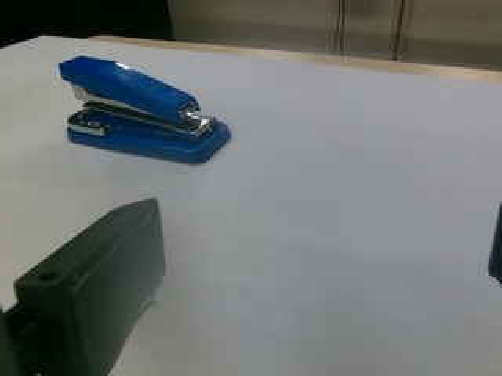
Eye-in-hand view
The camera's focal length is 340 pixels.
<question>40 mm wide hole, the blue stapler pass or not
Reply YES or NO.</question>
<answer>NO</answer>
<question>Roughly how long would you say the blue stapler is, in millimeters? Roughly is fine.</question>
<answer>124</answer>
